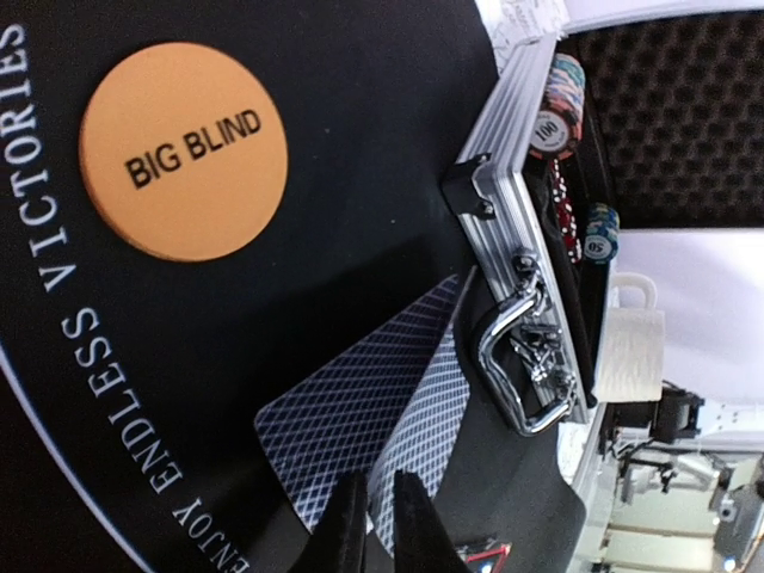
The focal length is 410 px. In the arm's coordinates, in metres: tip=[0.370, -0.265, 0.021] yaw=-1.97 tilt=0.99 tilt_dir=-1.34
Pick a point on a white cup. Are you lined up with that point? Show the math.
White cup: at (629, 364)
Where the gripper would land if it went straight down: (341, 474)
Gap right in the image: about 0.319 m
Gap up in the image: about -0.009 m (measured in the arm's xy plane; from this camera angle, the point appears above the landing spot)
Image right, in the arm's axes = (cos(yaw), sin(yaw)) = (cos(-1.97), sin(-1.97)) = (-0.389, -0.921)
Image up, in the arm's axes = (-sin(yaw), cos(yaw)) = (0.921, -0.389)
Move = gap right * image right + gap up * image up = 0.319 * (-0.389, -0.921) + (-0.009) * (0.921, -0.389) = (-0.132, -0.290) m
Goal = tip + move = (0.370, -0.265) + (-0.132, -0.290) = (0.238, -0.555) m
Length of the move = sqrt((-0.132)^2 + (-0.290)^2) = 0.319 m
Lined up (within 0.02 m)? 0.319 >= 0.02, so no
